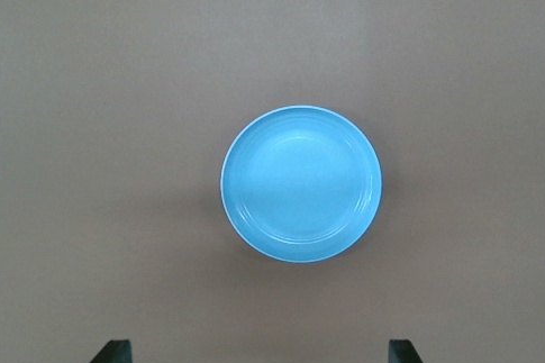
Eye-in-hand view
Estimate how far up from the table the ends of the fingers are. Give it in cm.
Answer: The drop is 39.8 centimeters.
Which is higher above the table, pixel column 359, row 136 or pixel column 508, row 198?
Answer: It's pixel column 359, row 136.
